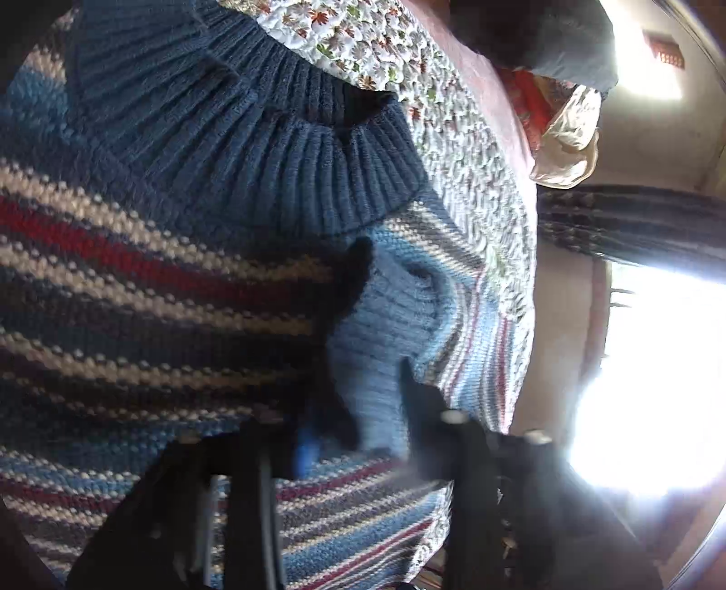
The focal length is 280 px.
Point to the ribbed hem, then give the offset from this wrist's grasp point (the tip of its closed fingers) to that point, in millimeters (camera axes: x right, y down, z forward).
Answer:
[272,150], offset (-33, -89, -42)

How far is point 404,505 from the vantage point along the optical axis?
0.197m

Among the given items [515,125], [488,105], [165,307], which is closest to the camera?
[165,307]

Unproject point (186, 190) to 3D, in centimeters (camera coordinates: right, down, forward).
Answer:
(-5.8, -3.5, 7.3)

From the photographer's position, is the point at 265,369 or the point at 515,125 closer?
the point at 265,369

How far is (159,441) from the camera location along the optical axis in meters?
0.068

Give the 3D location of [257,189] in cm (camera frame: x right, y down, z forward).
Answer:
(-3.8, -3.8, 8.9)

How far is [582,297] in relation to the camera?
170.4 centimetres

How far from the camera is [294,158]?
94mm

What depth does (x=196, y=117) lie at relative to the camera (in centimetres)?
6.6

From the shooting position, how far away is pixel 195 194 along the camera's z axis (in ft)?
0.250

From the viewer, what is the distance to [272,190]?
9.3cm

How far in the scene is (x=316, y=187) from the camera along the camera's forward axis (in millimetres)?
102

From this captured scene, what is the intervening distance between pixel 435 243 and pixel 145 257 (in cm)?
16.5

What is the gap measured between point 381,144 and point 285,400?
12.5 cm

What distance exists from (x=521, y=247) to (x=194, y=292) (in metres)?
0.479

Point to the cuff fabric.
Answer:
(385, 327)

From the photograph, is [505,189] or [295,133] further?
[505,189]

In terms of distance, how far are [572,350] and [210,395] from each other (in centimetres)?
236.3
